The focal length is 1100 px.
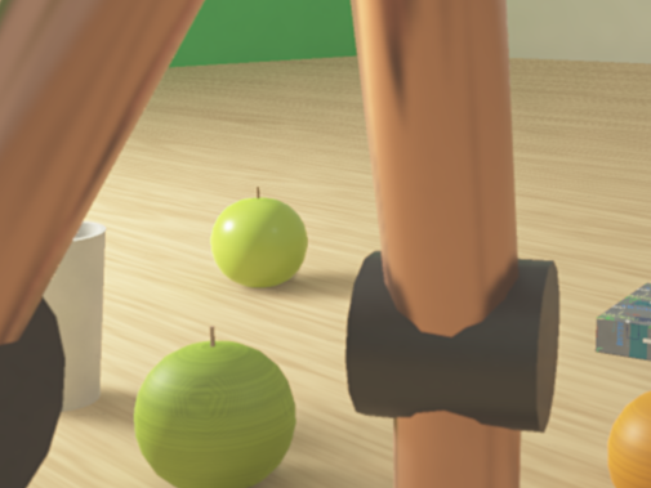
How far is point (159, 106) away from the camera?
8.170 ft

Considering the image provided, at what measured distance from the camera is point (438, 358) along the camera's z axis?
33.1 cm

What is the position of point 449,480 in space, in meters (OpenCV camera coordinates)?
(0.039, 0.074, 0.345)

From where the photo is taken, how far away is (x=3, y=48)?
237 millimetres

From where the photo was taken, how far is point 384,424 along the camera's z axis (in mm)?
628

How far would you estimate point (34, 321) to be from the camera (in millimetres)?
270

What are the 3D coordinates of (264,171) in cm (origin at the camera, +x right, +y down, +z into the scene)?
(-8.4, -10.0, 154.0)

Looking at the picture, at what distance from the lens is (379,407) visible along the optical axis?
34.8 cm

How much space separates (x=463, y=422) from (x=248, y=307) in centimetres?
54.2

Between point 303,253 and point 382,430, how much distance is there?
0.316 m

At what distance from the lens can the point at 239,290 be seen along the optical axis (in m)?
0.923

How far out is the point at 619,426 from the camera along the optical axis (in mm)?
494

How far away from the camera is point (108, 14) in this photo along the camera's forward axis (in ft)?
0.772

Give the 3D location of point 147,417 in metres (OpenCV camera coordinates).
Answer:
(-0.083, 0.082, 0.523)
